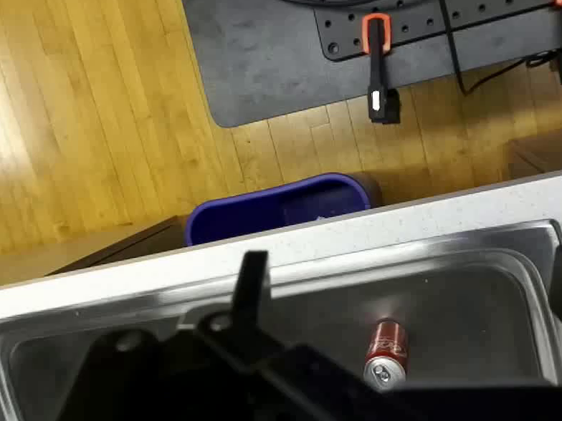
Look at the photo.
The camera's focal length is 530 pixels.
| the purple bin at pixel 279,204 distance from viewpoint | 1.289 meters |
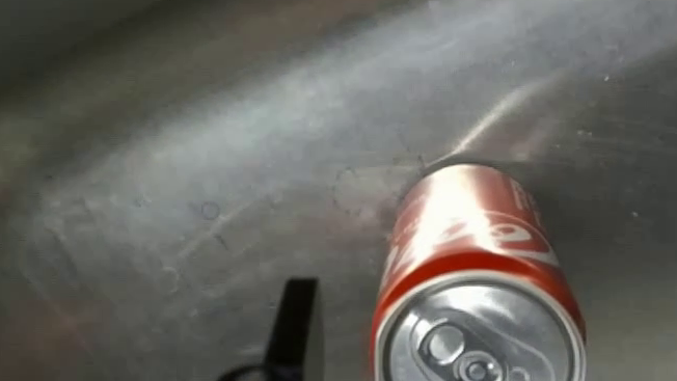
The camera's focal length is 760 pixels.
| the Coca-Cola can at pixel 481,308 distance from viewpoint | 0.168 meters |
